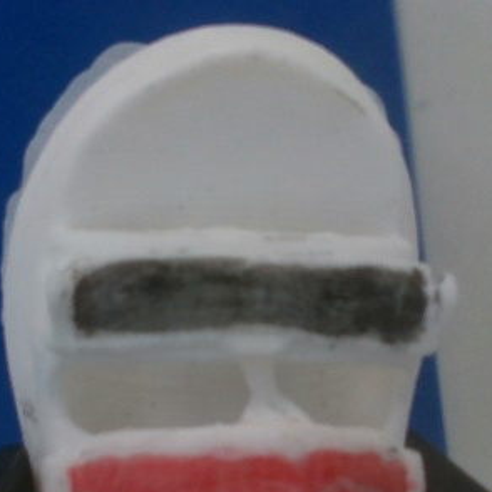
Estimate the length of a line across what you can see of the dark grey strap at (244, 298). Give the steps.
Actual size ≈ 4.6 cm
Opposite edges: (71, 295), (429, 303)
Size in pixels = √((429 - 71)² + (303 - 295)²) = 358 px
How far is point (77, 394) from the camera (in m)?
0.093
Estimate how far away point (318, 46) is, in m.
0.139
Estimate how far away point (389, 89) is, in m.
0.144
